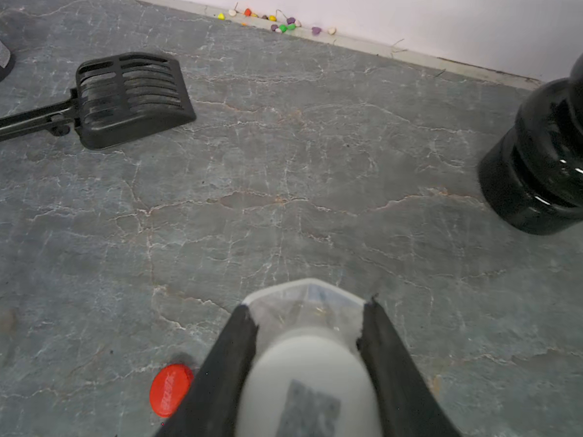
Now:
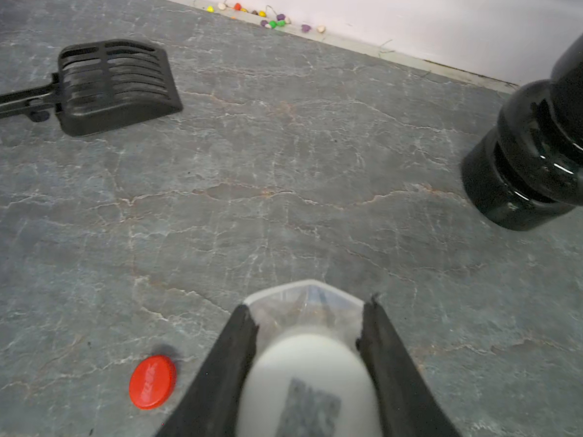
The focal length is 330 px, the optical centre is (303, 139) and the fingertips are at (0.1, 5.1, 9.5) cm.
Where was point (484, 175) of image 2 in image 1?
[503, 178]
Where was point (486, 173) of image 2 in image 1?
[504, 177]
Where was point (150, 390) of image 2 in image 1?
[169, 398]
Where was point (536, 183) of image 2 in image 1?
[556, 188]
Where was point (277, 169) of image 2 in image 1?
[290, 176]
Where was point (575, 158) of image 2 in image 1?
out of view
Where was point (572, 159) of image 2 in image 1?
out of view
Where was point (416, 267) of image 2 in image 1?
[432, 274]
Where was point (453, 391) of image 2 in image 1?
[472, 403]
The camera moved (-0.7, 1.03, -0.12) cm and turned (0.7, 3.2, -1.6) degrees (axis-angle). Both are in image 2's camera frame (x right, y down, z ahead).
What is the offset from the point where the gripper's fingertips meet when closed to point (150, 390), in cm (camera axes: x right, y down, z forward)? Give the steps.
In image 1: (169, 398)
Lens distortion: small
With the camera's turn undone = (169, 398) rotated by (-0.7, -3.2, 1.6) degrees = (138, 407)
Shift in y = 407 - 390 = 17 px
Pixels from centre = 407 - 139 = 268 px
Depth = (focal length * move down - pixels from centre * move ahead) / shift = (330 * 1.03 - 268 * (-0.12)) / 17 = (339.9 - (-32.16)) / 17 = 372.06 / 17 = 21.9 cm
Right of the camera ≈ -10.2 cm
Down from the camera ≈ 15.6 cm
From the fingertips = (right, down, depth) - fingertips = (-10.2, 15.6, 21.9) - (0.1, 5.1, 9.5) = (-10.3, 10.5, 12.4) cm
Between the fingers? no
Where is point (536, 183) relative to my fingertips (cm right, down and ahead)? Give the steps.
In image 1: (556, 188)
Lens distortion: small
With the camera's turn undone = (556, 188) rotated by (-0.7, -3.2, 1.6) degrees = (527, 197)
Shift in y = 197 - 183 = 14 px
Pixels from centre = 197 - 139 = 58 px
Depth = (focal length * move down - pixels from centre * move ahead) / shift = (330 * 1.03 - 58 * (-0.12)) / 14 = (339.9 - (-6.96)) / 14 = 346.86 / 14 = 24.8 cm
Right of the camera ≈ 17.5 cm
Down from the camera ≈ 3.1 cm
From the fingertips = (right, down, depth) - fingertips = (17.5, 3.1, 24.8) - (0.1, 5.1, 9.5) = (17.4, -2.0, 15.3) cm
Between the fingers? no
